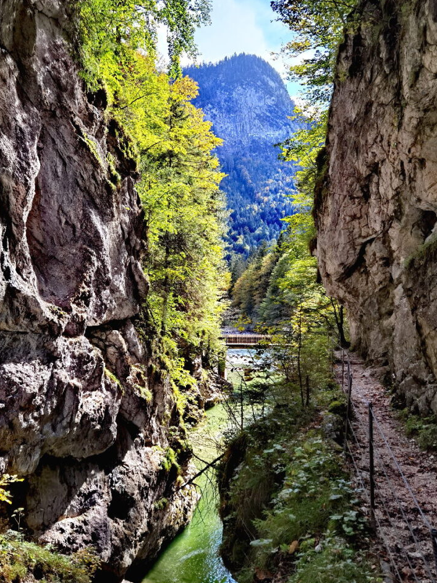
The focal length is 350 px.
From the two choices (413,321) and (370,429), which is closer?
(370,429)

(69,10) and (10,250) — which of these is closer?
(10,250)

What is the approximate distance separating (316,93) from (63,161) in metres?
11.7

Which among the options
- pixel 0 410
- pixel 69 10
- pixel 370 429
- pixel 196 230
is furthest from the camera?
pixel 196 230

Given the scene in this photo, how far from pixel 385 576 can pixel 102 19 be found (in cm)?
1070

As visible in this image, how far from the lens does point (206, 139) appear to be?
66.7 feet

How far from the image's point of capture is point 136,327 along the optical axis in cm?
1018

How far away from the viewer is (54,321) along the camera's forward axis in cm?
682

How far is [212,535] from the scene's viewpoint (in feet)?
35.8

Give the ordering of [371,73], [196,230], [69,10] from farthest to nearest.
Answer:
[196,230] > [371,73] > [69,10]

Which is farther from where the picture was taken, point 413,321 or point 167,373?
point 167,373

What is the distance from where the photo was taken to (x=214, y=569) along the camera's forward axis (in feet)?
30.4

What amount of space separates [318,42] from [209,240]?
9.23 metres

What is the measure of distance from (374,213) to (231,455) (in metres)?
8.66

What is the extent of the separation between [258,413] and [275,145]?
10291 mm

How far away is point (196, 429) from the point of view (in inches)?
610

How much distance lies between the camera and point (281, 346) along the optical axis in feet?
31.6

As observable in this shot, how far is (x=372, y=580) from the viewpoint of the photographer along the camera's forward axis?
3491 millimetres

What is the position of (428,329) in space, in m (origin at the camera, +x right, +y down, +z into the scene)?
(4.23, 0.76, 7.06)

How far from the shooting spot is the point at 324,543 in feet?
14.0

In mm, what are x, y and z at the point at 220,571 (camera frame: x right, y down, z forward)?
(65, 7369, 9192)

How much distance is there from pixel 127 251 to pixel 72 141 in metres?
2.97

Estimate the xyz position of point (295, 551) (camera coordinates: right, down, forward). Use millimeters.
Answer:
(1031, 3465, 4658)
